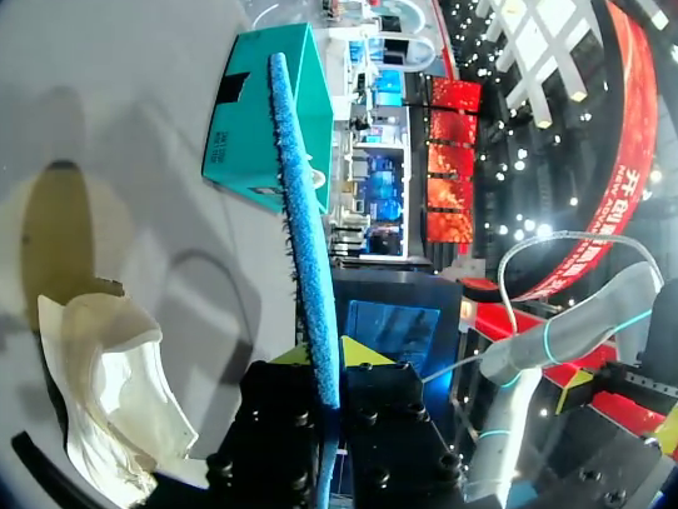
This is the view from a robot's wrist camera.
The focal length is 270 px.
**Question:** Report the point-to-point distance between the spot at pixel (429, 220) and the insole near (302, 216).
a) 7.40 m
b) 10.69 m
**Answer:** a

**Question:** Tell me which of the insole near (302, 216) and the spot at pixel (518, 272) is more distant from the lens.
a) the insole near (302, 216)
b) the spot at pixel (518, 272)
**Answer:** b

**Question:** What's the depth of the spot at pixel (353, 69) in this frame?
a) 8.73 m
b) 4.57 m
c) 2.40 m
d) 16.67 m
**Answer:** b

